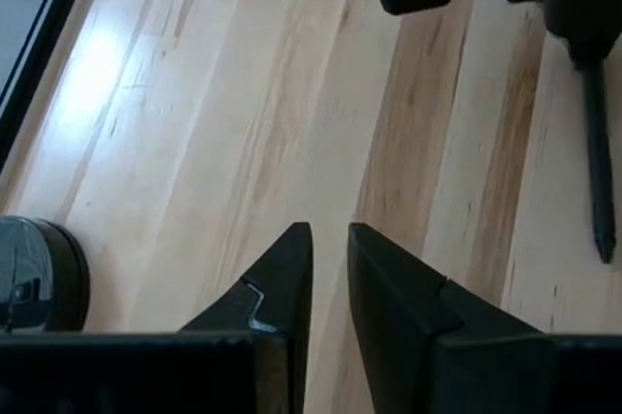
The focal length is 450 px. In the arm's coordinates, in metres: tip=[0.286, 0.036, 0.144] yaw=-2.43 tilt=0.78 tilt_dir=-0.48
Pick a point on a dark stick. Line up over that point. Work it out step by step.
Dark stick: at (593, 71)
Where the gripper would land: (414, 297)
Offset right in the image ≈ 0.105 m
Offset up in the image ≈ 0.109 m
Image right, in the arm's axes = (cos(yaw), sin(yaw)) = (cos(-2.43), sin(-2.43)) = (-0.757, -0.653)
Image up, in the arm's axes = (-sin(yaw), cos(yaw)) = (0.653, -0.757)
Move = offset right * image right + offset up * image up = 0.105 * (-0.757, -0.653) + 0.109 * (0.653, -0.757) = (-0.008, -0.151) m
Target = tip + move = (0.286, 0.036) + (-0.008, -0.151) = (0.278, -0.115) m
Distance to move = sqrt((-0.008)^2 + (-0.151)^2) = 0.151 m
Already lined up (within 0.02 m)? 0.151 >= 0.02, so no
